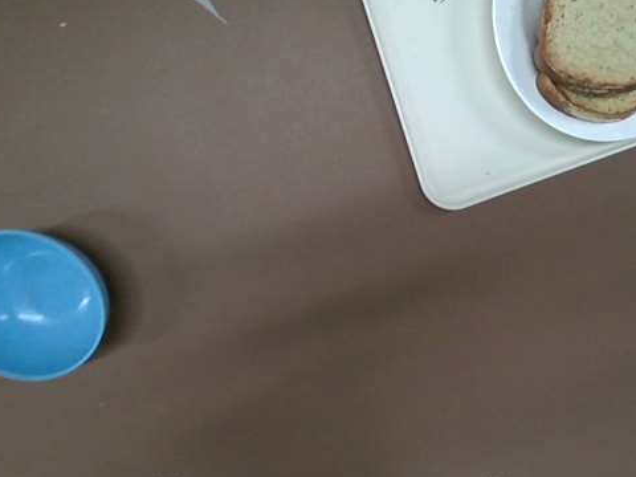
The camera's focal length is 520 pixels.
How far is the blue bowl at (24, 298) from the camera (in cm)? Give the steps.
True size ≈ 13.4 cm
Opposite edges: (24, 231), (24, 379)
Apparent size = 379 − 231 = 148 px
Depth = focal length × true size / apparent size = 520 × 13.4 / 148 = 47.1 cm
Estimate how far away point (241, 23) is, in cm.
44.2
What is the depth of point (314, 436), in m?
0.547
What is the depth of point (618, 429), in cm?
56.9
